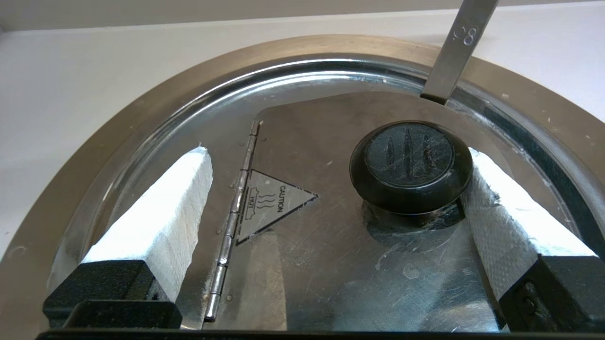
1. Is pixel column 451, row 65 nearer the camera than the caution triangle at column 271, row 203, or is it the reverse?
the caution triangle at column 271, row 203
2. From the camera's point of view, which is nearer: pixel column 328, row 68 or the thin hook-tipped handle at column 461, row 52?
the thin hook-tipped handle at column 461, row 52
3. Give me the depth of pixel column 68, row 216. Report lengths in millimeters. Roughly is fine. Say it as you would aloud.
one hundred forty-six millimetres
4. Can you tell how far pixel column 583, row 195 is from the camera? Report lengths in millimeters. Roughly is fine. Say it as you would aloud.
one hundred twenty-nine millimetres
